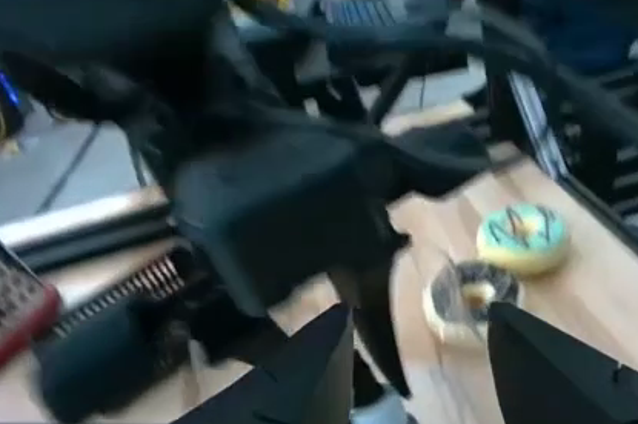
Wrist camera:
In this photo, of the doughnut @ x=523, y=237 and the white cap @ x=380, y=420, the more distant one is the doughnut.
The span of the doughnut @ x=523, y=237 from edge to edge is 8 cm.
